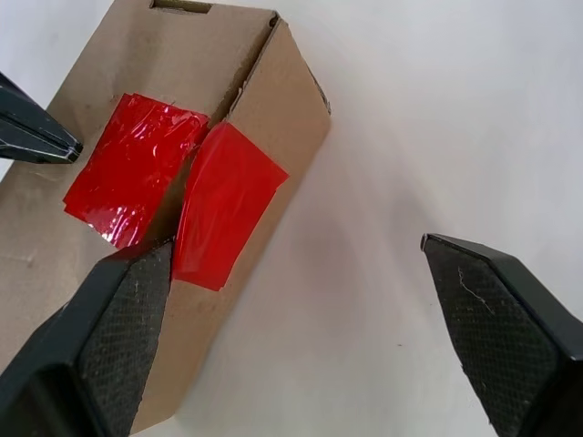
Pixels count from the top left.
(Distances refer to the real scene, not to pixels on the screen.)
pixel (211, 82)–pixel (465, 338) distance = 9.6 cm
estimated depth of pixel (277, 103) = 11.9 cm
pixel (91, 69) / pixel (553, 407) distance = 17.1 cm
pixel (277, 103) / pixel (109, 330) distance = 8.5 cm
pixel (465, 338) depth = 8.1 cm
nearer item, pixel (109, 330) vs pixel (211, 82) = pixel (109, 330)
